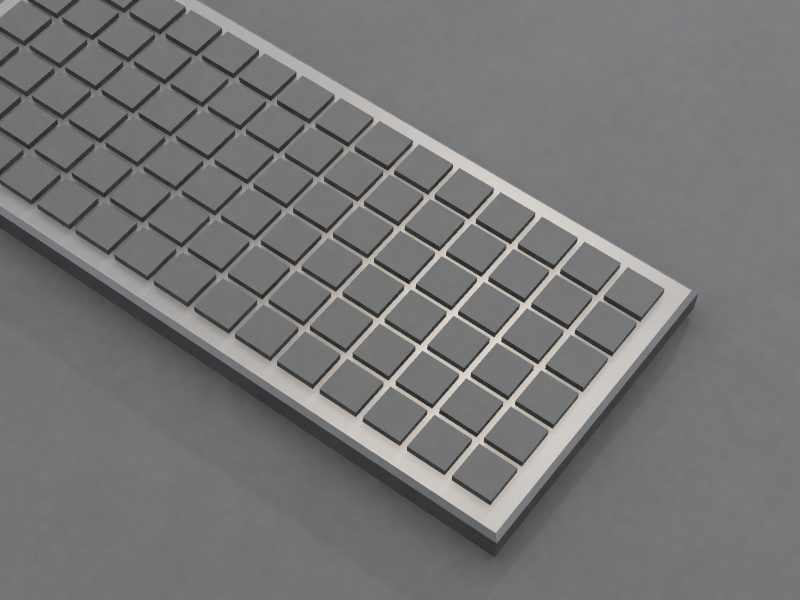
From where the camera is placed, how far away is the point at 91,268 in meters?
0.682

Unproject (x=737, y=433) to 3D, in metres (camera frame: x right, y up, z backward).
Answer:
(0.120, -0.048, -0.666)

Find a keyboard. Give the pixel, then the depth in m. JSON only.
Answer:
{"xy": [322, 252], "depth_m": 0.685}

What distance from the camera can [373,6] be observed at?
2.562 ft

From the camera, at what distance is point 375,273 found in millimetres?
681

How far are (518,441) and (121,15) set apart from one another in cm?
25.1

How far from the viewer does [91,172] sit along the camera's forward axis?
703 mm

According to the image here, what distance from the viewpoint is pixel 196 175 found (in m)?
0.708

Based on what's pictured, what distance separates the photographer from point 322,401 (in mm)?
652

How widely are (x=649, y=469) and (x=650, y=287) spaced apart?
69 millimetres

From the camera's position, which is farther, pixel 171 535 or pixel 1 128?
pixel 1 128

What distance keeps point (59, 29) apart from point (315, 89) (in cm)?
10.7

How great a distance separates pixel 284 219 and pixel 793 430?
0.201 meters

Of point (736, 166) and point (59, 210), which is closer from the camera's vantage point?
point (59, 210)

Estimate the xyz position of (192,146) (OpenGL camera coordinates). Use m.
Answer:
(-0.079, 0.059, -0.713)

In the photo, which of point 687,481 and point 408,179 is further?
point 408,179

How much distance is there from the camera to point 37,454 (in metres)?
0.652

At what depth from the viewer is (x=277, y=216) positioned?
0.697 m
